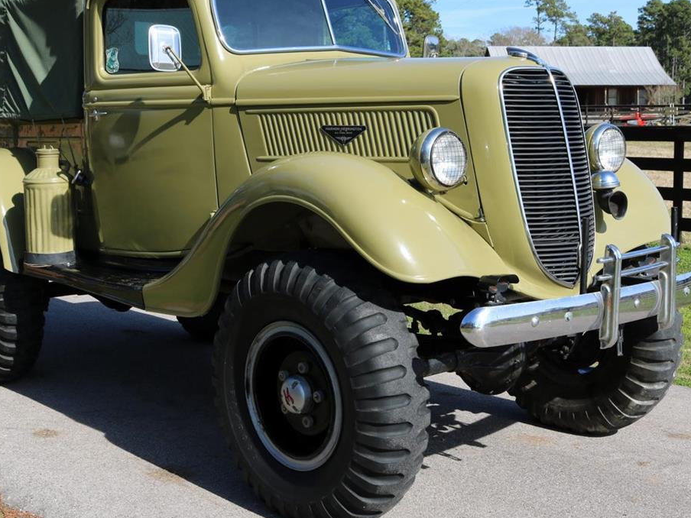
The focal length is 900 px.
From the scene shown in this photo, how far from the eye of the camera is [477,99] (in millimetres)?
3715

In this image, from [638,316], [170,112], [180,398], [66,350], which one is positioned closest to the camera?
[638,316]

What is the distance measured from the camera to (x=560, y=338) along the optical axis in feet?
13.9

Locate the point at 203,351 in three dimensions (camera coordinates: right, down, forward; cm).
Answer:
(-102, 67, 651)

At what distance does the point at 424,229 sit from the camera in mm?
3506

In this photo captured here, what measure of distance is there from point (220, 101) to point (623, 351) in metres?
2.34

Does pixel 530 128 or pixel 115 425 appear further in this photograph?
pixel 115 425

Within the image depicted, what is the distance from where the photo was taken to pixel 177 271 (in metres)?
4.23

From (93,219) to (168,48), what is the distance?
139 cm

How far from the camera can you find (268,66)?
179 inches

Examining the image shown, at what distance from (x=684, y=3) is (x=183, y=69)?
7864cm

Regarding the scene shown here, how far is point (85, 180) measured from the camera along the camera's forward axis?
5.30 meters

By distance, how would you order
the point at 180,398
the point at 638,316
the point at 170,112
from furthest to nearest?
the point at 180,398
the point at 170,112
the point at 638,316

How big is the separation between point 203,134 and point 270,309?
1.23 metres

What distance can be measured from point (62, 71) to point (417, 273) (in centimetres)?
306

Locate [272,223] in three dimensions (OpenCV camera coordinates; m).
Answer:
(-0.33, -0.16, 4.11)

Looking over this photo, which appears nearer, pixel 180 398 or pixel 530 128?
pixel 530 128

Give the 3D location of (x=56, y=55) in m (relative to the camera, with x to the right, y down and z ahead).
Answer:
(-1.75, -1.24, 5.40)

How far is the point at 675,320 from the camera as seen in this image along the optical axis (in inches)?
171

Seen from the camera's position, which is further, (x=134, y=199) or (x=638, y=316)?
(x=134, y=199)

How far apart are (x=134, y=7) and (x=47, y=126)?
3.82ft

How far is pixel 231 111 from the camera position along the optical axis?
442 centimetres

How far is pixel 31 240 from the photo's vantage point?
17.0 ft
